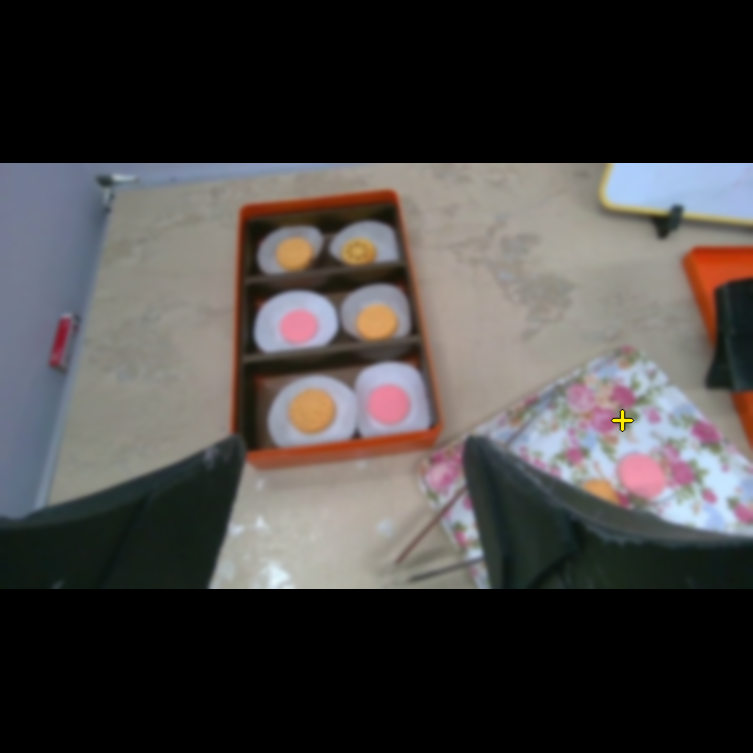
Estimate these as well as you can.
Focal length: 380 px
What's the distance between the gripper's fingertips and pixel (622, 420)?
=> Approximately 37 cm
